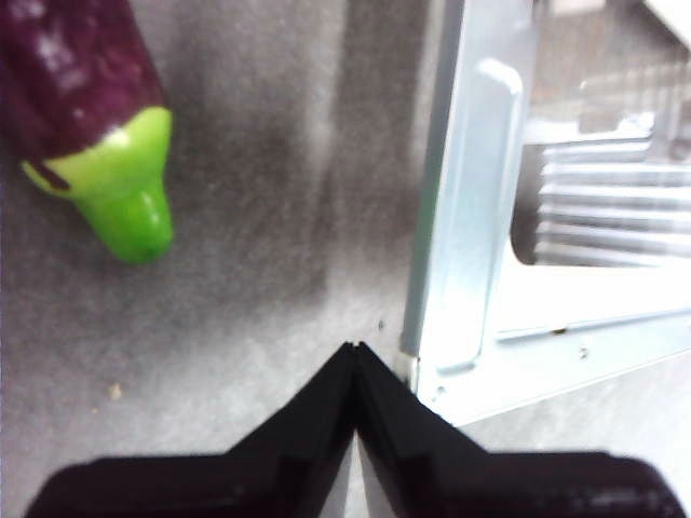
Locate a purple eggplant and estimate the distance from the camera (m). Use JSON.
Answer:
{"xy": [92, 120], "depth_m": 0.079}

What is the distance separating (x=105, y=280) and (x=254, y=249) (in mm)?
38

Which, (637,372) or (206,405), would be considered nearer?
(206,405)

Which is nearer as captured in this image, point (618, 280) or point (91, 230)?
point (91, 230)

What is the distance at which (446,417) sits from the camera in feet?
0.38

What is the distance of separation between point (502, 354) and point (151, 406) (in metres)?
0.09

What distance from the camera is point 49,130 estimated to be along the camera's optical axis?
3.04 inches

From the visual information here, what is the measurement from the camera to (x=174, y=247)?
0.12m

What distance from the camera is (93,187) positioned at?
8.6 centimetres

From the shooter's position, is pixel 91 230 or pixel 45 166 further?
pixel 91 230

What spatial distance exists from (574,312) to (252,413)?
10.6cm

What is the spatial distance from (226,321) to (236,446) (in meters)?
0.06

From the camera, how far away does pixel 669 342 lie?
21.7 centimetres

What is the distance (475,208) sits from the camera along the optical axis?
0.371 ft

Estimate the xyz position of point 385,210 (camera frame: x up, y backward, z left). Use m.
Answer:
(0.016, -0.164, -0.011)

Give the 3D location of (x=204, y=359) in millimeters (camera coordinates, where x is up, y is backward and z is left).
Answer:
(-27, -132, 40)

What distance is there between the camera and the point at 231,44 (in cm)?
12.0

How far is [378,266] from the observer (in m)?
0.17
